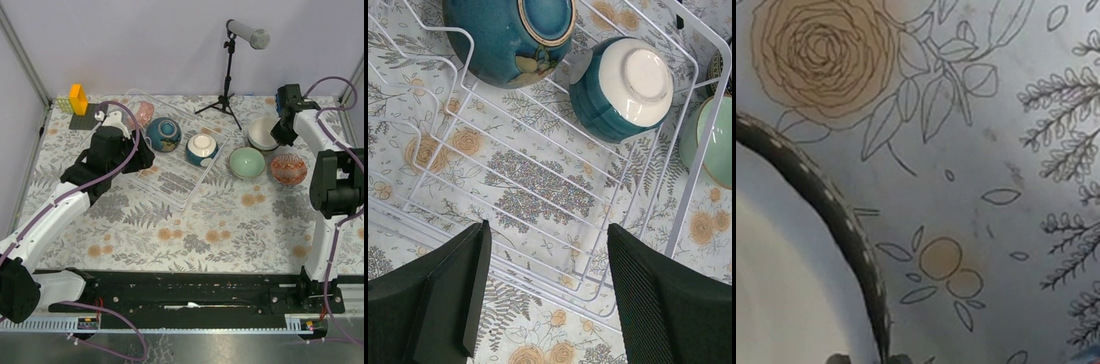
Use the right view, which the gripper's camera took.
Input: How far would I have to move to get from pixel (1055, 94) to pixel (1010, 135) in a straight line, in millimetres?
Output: 15 mm
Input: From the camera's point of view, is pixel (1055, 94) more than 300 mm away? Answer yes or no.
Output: no
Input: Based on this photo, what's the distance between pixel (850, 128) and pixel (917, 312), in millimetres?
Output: 56 mm
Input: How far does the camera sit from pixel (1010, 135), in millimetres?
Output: 205 mm
